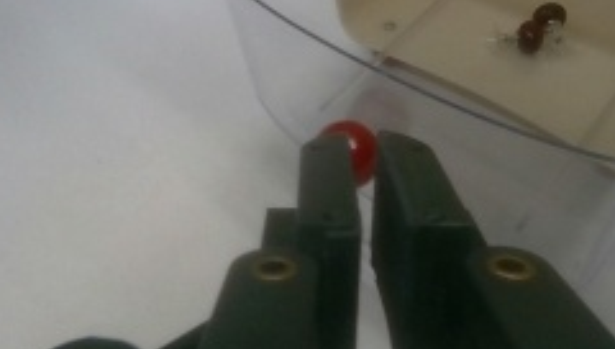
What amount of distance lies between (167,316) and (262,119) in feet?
0.274

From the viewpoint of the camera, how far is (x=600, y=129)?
176 mm

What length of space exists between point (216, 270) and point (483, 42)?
127 mm

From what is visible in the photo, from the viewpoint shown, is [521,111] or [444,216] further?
[521,111]

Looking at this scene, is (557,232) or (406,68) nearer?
(557,232)

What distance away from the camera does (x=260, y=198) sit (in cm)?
20.2

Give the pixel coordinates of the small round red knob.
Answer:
(357, 144)

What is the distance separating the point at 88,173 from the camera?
0.721 feet

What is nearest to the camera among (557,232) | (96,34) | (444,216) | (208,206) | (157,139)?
(444,216)

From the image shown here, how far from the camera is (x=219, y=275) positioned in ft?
0.612

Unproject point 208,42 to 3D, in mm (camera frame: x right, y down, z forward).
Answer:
(-45, -61, 254)

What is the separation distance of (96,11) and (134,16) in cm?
2.3

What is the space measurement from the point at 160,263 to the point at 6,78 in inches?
5.36

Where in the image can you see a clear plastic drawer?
(283, 24)

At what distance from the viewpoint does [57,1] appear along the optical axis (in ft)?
0.948

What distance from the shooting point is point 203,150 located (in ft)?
0.716

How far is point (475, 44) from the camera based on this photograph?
0.205m

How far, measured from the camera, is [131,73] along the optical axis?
249 mm

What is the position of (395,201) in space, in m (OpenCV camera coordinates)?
(0.013, 0.004, 0.081)
